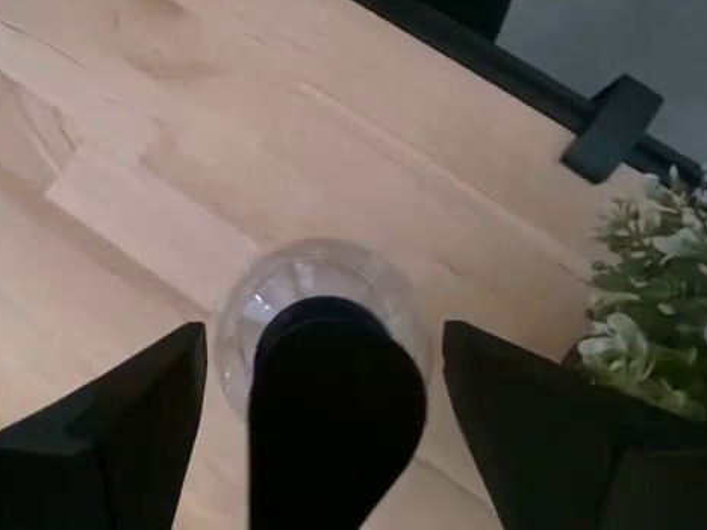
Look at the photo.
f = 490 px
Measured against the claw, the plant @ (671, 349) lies right.
